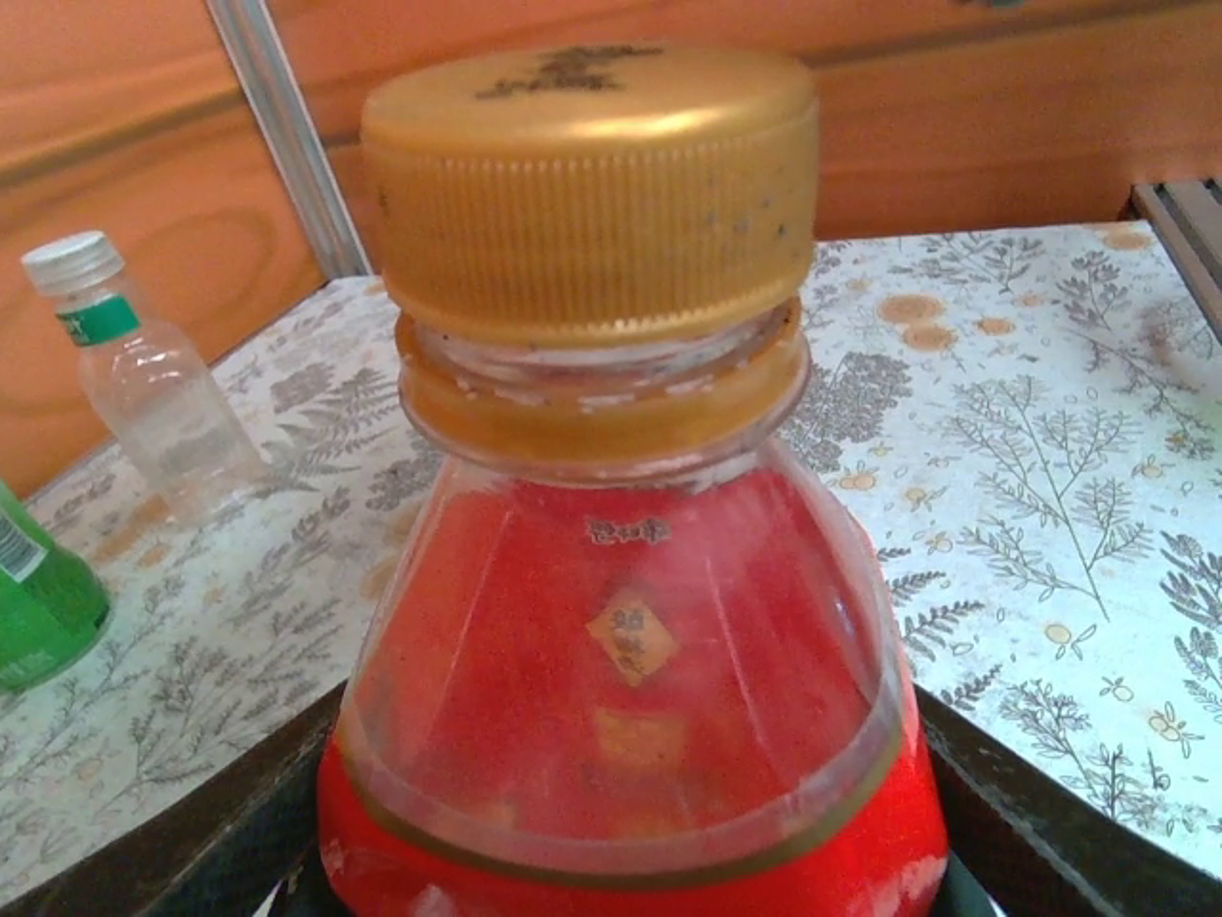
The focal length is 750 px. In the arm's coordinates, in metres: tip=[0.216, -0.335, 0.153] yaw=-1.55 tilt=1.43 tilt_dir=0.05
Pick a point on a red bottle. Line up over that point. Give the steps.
Red bottle: pixel (631, 696)
Where the gripper would land: below the image
Offset right in the image ≈ 0.007 m
Offset up in the image ≈ -0.021 m, after correcting for the viewing angle (in raw pixels, the point is above the landing spot)
Image right, in the arm's axes = (cos(yaw), sin(yaw)) = (cos(-1.55), sin(-1.55)) = (0.021, -1.000)
Image up, in the arm's axes = (-sin(yaw), cos(yaw)) = (1.000, 0.021)
Move = offset right × image right + offset up × image up = 0.007 × (0.021, -1.000) + (-0.021) × (1.000, 0.021) = (-0.021, -0.007) m
Goal = tip + move = (0.216, -0.335) + (-0.021, -0.007) = (0.195, -0.342) m
Distance to move = √((-0.021)² + (-0.007)²) = 0.022 m
Lined up before moving (within 0.02 m)? 0.022 ≥ 0.02, so no
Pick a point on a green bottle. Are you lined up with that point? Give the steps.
Green bottle: pixel (52, 600)
Where the gripper would land: below the image
Offset right in the image ≈ -0.296 m
Offset up in the image ≈ 0.183 m
Image right, in the arm's axes = (cos(yaw), sin(yaw)) = (cos(-1.55), sin(-1.55)) = (0.021, -1.000)
Image up, in the arm's axes = (-sin(yaw), cos(yaw)) = (1.000, 0.021)
Move = offset right × image right + offset up × image up = -0.296 × (0.021, -1.000) + 0.183 × (1.000, 0.021) = (0.177, 0.300) m
Goal = tip + move = (0.216, -0.335) + (0.177, 0.300) = (0.393, -0.035) m
Distance to move = √(0.177² + 0.300²) = 0.348 m
Lined up (within 0.02 m)? 0.348 ≥ 0.02, so no
